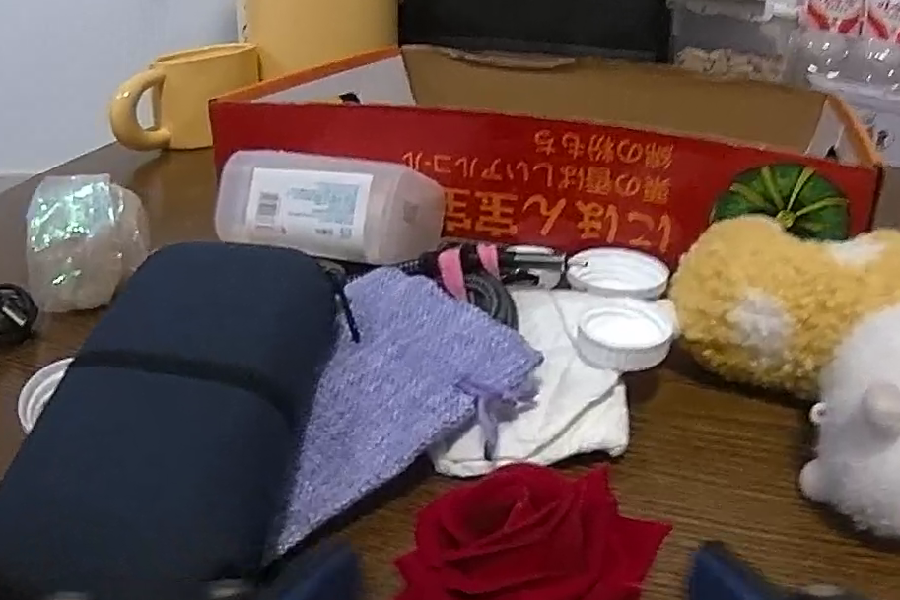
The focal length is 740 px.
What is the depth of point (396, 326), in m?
0.225
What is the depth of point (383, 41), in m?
0.595
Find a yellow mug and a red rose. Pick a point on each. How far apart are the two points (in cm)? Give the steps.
Yellow mug: pixel (181, 80), depth ~ 50.8 cm
Red rose: pixel (521, 573), depth ~ 14.1 cm
Gap across the image ~ 39.1 cm
Depth gap = 50.8 - 14.1 = 36.7 cm
Straight-line distance = sqrt(gap across the image**2 + depth gap**2) = sqrt(39.1**2 + 36.7**2) = 53.6 cm
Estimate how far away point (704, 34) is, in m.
0.586
